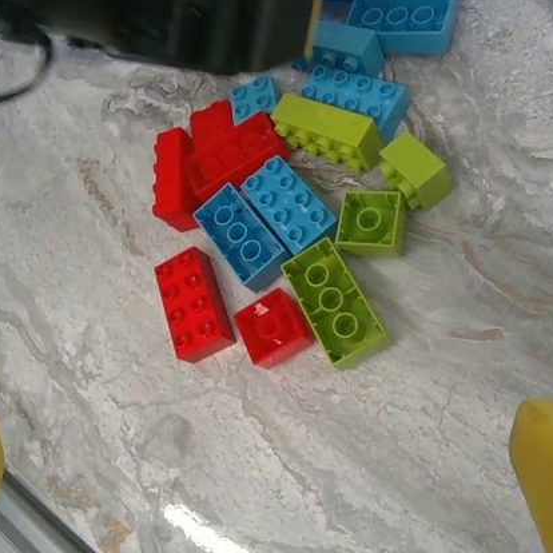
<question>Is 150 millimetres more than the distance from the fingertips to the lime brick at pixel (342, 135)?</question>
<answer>No.</answer>
